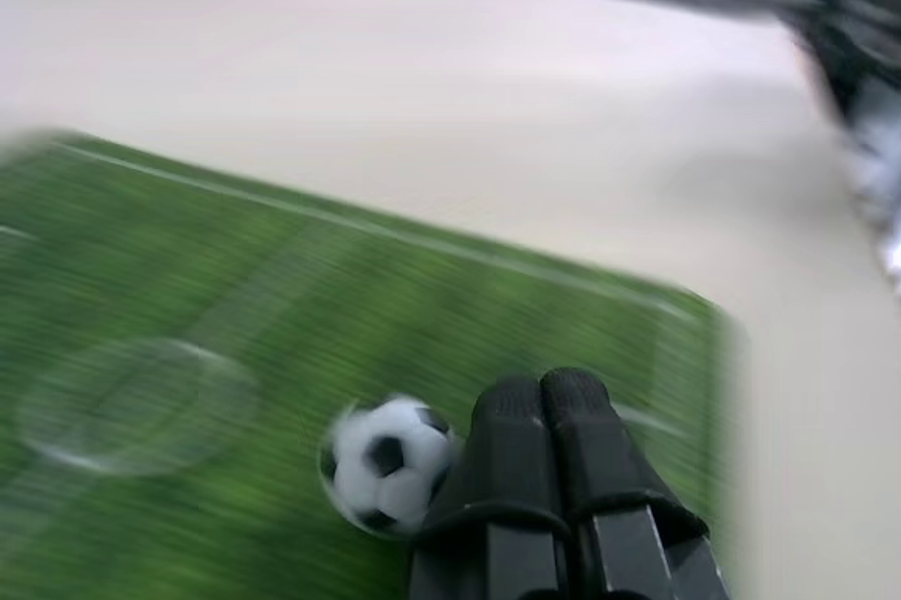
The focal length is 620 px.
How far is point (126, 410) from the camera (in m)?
0.13
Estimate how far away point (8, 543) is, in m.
0.10
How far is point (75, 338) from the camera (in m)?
0.15
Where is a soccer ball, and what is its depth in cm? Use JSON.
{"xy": [388, 456], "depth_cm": 9.9}
